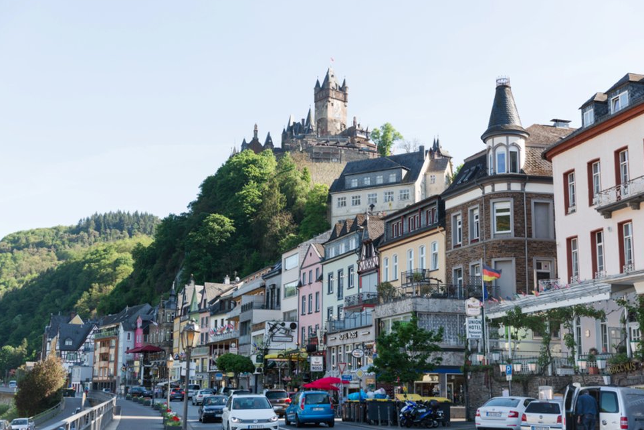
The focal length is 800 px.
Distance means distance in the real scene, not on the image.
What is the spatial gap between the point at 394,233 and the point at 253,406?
89.6ft

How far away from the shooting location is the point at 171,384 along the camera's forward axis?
256 feet

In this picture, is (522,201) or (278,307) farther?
(278,307)

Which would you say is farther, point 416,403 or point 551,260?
point 551,260

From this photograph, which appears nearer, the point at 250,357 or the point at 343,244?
the point at 343,244

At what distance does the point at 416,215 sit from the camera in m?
49.6

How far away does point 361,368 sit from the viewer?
47.4 meters

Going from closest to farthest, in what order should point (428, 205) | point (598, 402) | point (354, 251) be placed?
point (598, 402)
point (428, 205)
point (354, 251)

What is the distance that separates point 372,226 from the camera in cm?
5635

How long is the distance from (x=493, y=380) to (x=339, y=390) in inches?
566

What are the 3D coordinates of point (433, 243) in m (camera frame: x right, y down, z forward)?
(6.55, 1.68, 47.29)

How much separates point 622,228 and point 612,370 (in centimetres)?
682

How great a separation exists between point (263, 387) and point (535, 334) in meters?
36.2

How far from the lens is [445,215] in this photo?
46347mm

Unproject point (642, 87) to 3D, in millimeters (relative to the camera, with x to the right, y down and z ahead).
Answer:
(12835, -5093, 32030)

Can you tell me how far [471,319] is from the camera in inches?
1309

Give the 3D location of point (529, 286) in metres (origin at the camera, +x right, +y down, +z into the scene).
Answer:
(10.55, 3.61, 40.63)

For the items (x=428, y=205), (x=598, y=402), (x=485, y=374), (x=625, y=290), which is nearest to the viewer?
(x=598, y=402)

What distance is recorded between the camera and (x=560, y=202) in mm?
36972

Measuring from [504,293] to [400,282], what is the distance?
363 inches

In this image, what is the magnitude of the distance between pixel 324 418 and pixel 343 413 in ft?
19.7

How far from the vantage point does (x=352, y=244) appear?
58191 millimetres

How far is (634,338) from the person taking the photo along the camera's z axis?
2931 cm
